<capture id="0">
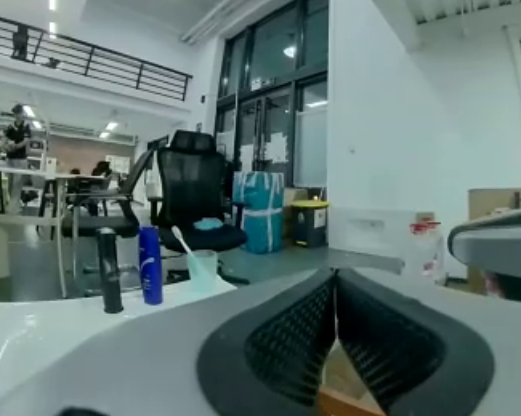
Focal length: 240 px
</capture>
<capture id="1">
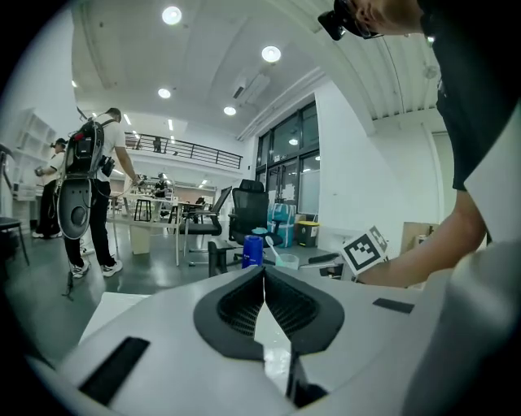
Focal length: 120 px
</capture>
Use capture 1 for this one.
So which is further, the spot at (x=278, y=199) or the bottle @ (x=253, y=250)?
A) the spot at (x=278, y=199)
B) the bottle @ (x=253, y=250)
A)
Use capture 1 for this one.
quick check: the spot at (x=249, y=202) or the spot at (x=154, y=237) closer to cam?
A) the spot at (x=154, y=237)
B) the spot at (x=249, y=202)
B)
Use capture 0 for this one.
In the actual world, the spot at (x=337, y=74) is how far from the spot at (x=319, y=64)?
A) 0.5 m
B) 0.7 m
B)
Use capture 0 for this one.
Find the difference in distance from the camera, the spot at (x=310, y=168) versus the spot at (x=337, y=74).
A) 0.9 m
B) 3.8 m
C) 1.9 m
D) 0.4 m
A)
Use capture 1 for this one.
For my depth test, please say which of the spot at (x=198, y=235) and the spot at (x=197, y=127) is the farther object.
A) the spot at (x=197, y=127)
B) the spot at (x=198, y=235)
A)
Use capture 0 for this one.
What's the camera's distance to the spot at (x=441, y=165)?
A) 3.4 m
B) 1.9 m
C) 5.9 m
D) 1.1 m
B)
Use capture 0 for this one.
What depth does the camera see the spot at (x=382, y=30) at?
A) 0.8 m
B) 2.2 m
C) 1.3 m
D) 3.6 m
B)
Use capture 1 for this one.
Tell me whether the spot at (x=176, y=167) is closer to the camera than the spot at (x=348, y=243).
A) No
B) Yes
A)
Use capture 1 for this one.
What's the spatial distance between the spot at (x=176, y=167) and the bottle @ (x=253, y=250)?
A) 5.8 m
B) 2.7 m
A)
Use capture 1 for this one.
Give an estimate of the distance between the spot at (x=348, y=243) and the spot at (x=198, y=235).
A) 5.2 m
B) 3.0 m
B)
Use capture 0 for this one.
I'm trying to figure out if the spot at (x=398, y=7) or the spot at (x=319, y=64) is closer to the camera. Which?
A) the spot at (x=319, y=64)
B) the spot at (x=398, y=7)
B)
